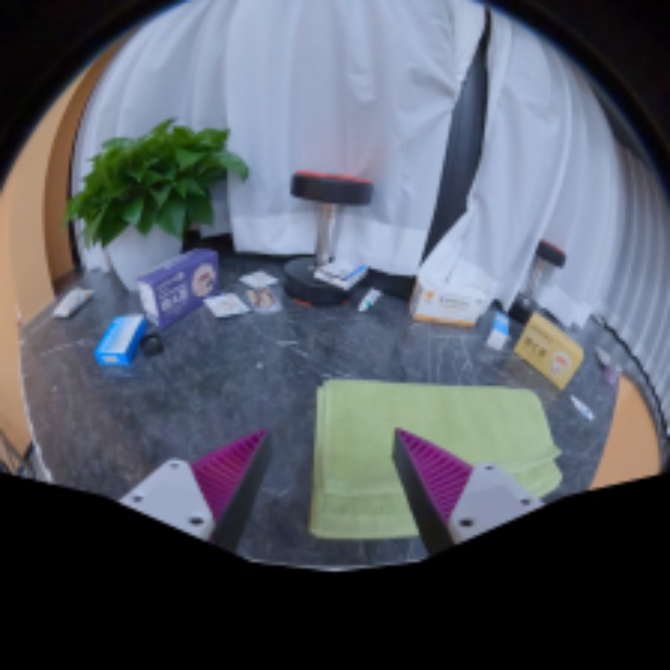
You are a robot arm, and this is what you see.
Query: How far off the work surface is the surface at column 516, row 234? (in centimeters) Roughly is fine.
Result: Its height is 25 centimeters.
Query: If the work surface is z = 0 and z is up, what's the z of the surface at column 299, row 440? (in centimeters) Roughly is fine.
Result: It's 0 centimeters up.
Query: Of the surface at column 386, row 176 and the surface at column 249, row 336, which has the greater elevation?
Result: It's the surface at column 386, row 176.
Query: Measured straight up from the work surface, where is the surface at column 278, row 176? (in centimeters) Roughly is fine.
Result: It's 25 centimeters up.
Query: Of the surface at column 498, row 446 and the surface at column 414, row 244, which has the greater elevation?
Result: The surface at column 414, row 244 is higher.
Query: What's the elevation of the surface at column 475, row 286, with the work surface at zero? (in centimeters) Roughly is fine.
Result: It's 8 centimeters up.
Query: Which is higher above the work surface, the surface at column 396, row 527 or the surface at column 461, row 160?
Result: The surface at column 461, row 160 is higher.
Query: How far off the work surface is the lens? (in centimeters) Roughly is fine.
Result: It's 28 centimeters up.
